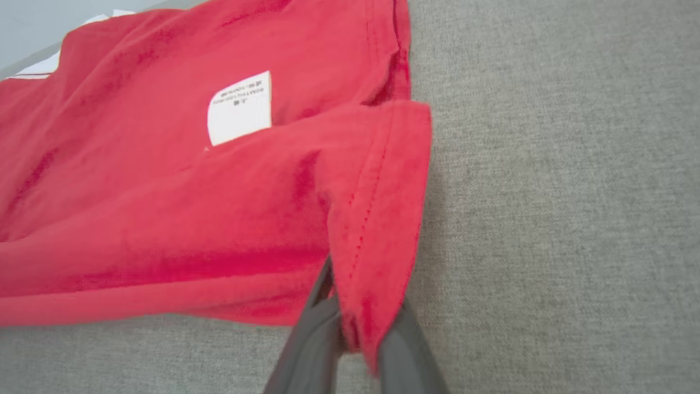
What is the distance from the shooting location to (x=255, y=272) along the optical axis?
140mm

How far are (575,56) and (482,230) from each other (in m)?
0.098

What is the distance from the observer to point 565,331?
0.323ft

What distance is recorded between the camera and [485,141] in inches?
5.68

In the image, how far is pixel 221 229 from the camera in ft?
0.457

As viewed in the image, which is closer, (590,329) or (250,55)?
(590,329)

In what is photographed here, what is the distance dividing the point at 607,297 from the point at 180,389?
15.9cm

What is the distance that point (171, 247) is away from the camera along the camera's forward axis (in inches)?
5.79

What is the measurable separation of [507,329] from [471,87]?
0.360 ft

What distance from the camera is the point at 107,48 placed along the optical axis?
0.273 m

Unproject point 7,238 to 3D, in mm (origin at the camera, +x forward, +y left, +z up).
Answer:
(210, 209, -25)

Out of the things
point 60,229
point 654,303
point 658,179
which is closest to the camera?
point 654,303

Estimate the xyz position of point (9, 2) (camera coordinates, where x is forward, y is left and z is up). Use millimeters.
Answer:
(652, 607, 346)

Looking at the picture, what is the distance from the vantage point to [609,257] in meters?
0.106

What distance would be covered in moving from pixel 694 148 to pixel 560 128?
0.151ft

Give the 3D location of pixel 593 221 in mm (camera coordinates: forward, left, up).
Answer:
(114, -84, -8)

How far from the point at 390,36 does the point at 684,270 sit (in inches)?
6.55

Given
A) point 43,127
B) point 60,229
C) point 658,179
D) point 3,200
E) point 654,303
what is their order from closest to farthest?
point 654,303, point 658,179, point 60,229, point 3,200, point 43,127

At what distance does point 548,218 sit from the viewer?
0.119 m

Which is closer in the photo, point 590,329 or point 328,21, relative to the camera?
point 590,329

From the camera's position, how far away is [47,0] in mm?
648

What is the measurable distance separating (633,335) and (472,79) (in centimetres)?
12.4
